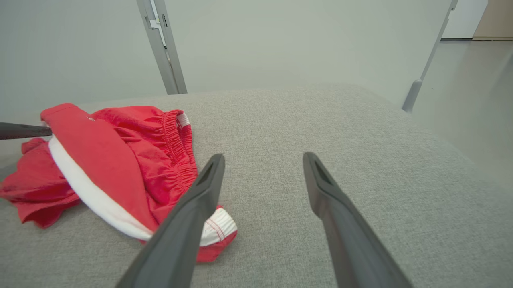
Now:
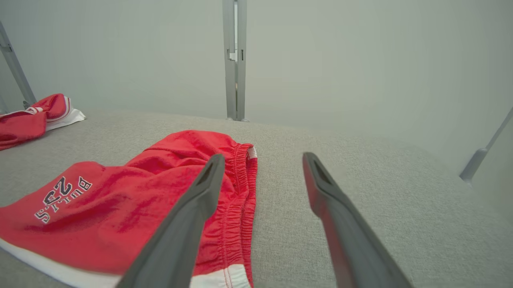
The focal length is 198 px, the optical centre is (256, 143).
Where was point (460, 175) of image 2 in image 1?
[402, 107]
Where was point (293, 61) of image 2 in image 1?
[224, 19]
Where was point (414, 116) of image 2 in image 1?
[352, 59]
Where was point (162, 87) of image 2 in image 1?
[82, 76]
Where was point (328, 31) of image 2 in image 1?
out of view
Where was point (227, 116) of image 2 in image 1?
[168, 94]
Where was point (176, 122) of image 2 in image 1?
[98, 108]
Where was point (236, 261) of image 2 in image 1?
hidden
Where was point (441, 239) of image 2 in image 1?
[379, 161]
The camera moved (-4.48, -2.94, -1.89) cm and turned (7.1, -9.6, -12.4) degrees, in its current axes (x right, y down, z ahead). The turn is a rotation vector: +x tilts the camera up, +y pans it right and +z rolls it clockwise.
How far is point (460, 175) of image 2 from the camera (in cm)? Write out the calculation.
Same point in image 1: (402, 107)
Lens distortion: too large to triangulate
Depth ≈ 77.9 cm
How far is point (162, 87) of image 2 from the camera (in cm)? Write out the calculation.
Same point in image 1: (82, 76)
Lens distortion: too large to triangulate
Depth ≈ 80.3 cm
